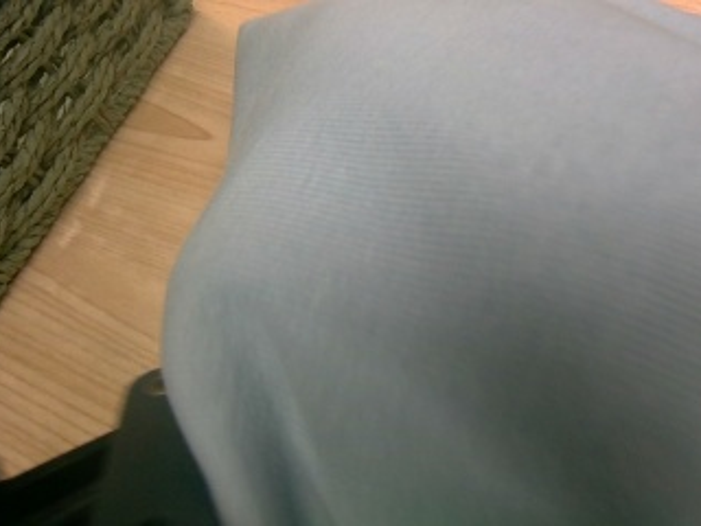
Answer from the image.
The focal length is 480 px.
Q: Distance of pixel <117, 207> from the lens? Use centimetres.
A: about 15.2 centimeters
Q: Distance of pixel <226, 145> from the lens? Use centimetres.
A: about 15.7 centimeters
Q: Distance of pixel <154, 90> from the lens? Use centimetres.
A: about 16.6 centimeters
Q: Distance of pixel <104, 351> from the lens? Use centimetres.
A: about 13.7 centimeters
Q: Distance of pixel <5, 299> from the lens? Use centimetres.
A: about 14.3 centimeters
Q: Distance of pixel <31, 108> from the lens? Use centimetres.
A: about 12.8 centimeters
